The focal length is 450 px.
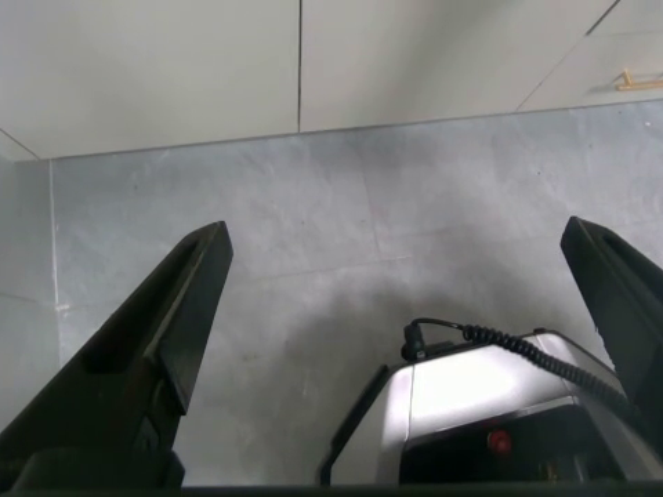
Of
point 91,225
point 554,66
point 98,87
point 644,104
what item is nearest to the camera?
point 98,87

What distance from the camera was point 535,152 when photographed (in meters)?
0.892

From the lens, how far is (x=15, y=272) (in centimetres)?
66.0

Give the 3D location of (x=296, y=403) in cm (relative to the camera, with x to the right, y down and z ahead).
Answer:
(-5.8, 25.8, 75.5)

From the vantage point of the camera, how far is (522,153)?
35.00 inches

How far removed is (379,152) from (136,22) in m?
0.499

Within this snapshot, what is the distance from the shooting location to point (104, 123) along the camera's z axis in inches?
23.91

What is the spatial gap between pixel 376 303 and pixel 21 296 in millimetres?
535

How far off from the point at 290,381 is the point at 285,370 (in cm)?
2.0

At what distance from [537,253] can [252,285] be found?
540 millimetres

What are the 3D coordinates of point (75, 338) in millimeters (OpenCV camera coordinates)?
(-409, 145, 752)

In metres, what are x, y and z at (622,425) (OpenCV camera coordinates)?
(0.375, 0.229, 0.551)

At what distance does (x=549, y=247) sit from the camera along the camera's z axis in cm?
85.0

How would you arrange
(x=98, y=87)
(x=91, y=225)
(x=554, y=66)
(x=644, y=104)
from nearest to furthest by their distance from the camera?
(x=98, y=87), (x=554, y=66), (x=91, y=225), (x=644, y=104)

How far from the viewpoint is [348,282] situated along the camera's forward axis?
80.6cm

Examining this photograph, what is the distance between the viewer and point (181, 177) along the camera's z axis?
81.0 centimetres

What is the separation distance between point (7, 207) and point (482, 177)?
2.541ft

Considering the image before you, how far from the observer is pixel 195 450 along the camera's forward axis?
2.395ft

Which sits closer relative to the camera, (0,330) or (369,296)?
(0,330)

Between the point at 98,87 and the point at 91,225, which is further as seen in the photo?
the point at 91,225

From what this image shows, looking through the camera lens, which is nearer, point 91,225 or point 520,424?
point 520,424

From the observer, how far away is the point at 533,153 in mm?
891

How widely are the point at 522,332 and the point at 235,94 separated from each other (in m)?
0.631
